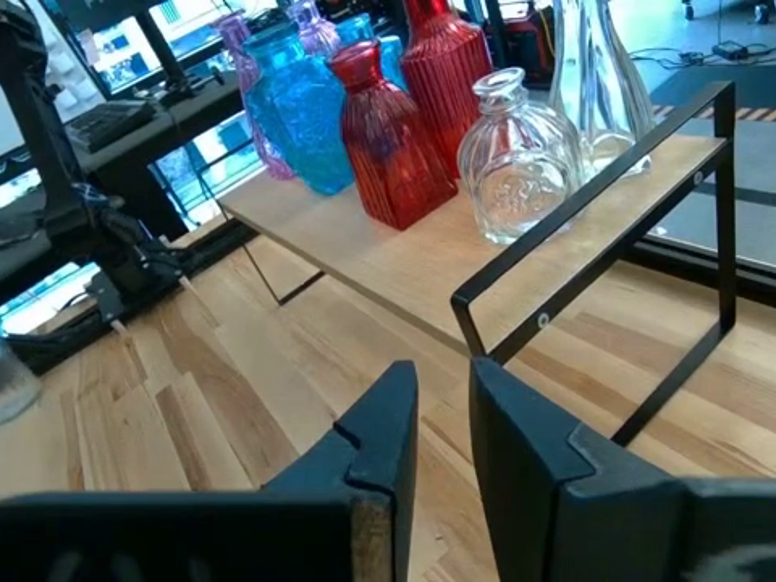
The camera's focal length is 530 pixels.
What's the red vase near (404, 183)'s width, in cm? In reality, the red vase near (404, 183) is 5.2 cm wide.
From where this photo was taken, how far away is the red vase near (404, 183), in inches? From the lens, the red vase near (404, 183) is about 13.4 in away.
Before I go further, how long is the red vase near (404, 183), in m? Measured end to end, the red vase near (404, 183) is approximately 0.113 m.
